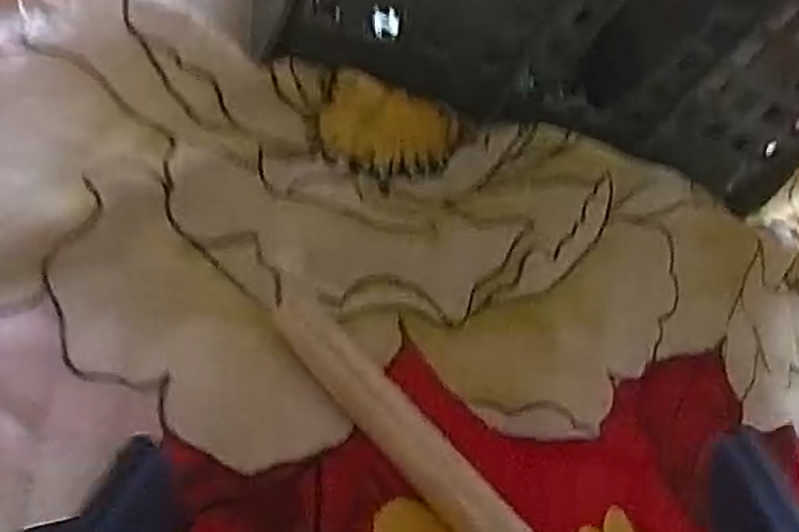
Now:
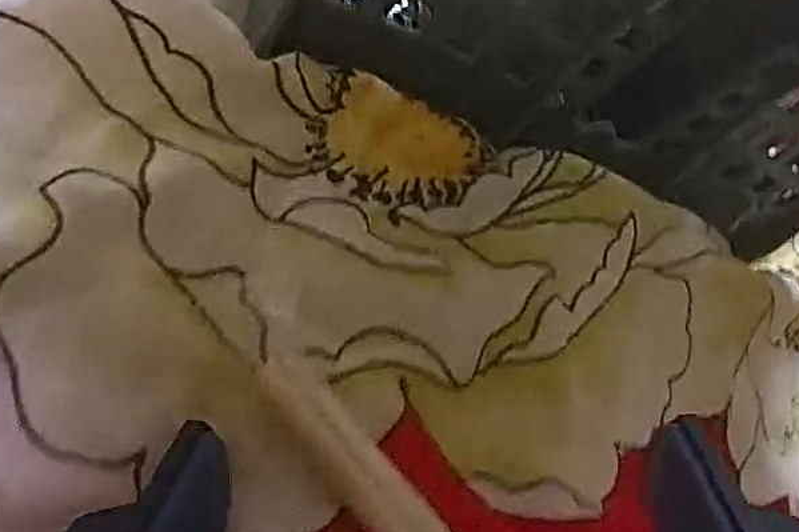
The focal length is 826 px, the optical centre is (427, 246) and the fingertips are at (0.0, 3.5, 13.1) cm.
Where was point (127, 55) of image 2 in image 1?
[148, 74]
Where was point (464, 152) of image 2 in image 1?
[443, 129]
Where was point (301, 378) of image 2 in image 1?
[312, 319]
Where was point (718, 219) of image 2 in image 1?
[702, 176]
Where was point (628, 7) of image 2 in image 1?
out of view
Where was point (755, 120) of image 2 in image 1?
[714, 78]
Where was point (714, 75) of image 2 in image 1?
[665, 41]
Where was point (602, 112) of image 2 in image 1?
[575, 87]
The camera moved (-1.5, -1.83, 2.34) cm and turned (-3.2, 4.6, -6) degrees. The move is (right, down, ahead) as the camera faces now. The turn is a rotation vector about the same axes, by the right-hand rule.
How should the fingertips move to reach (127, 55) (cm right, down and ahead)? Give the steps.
Same point in image 1: (148, 74)
Lens distortion: large, but it has little effect on this depth
With the camera's turn undone = (148, 74) rotated by (3.2, -4.6, 6) degrees = (90, -14)
Parallax in y = -14 − 55 = -69 px
Pixels from centre = -14 − 246 = -260 px
Depth = (focal length × move down − pixels from centre × move ahead) / parallax = (826 × (-1.83) − (-260) × 2.34) / (-69) = (-1511.58 − (-608.4)) / (-69) = -903.18 / (-69) = 13.1 cm
Right of the camera ≈ -5.1 cm
Down from the camera ≈ -3.3 cm
Offset = (right, down, depth) − fingertips = (-5.1, -3.3, 13.1) − (0.0, 3.5, 13.1) = (-5.1, -6.8, 0.0) cm
Between the fingers? no
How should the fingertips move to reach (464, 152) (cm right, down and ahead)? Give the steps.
Same point in image 1: (443, 129)
Lens distortion: small
With the camera's turn undone = (443, 129) rotated by (3.2, -4.6, 6) degrees = (391, 80)
Parallax in x = 391 − 464 = -73 px
Pixels from centre = 391 − 427 = -36 px
Depth = (focal length × move right − pixels from centre × move ahead) / parallax = (826 × (-1.5) − (-36) × 2.34) / (-73) = (-1239 − (-84.24)) / (-73) = -1154.76 / (-73) = 15.8 cm
Right of the camera = (x − centre x) × depth / focal length = (464 − 427) × 15.8 / 826 = 0.7 cm
Down from the camera = (y − centre y) × depth / focal length = (152 − 246) × 15.8 / 826 = -1.8 cm
Offset = (right, down, depth) − fingertips = (0.7, -1.8, 15.8) − (0.0, 3.5, 13.1) = (0.7, -5.3, 2.7) cm
Between the fingers? no
